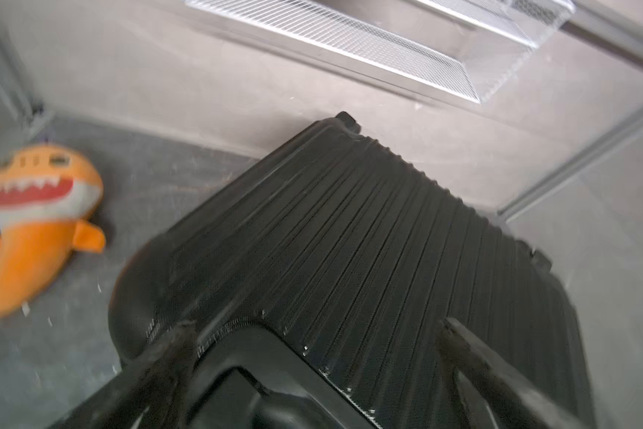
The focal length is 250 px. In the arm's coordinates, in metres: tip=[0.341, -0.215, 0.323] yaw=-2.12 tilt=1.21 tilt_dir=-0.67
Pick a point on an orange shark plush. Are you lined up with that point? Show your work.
Orange shark plush: at (34, 222)
Going straight down, the gripper lands at: (271, 380)
Offset right in the picture ≈ -0.283 m
Offset up in the picture ≈ 0.156 m
Picture right, in the arm's axes = (cos(yaw), sin(yaw)) = (cos(-2.12), sin(-2.12)) = (-0.522, -0.853)
Picture up, in the arm's axes = (-sin(yaw), cos(yaw)) = (0.853, -0.522)
Move = offset right × picture right + offset up × picture up = -0.283 × (-0.522, -0.853) + 0.156 × (0.853, -0.522) = (0.281, 0.160) m
New position = tip + move = (0.341, -0.215) + (0.281, 0.160) = (0.622, -0.055) m
Length of the move = √(0.281² + 0.160²) = 0.323 m
Lined up (within 0.02 m)? 0.323 ≥ 0.02, so no
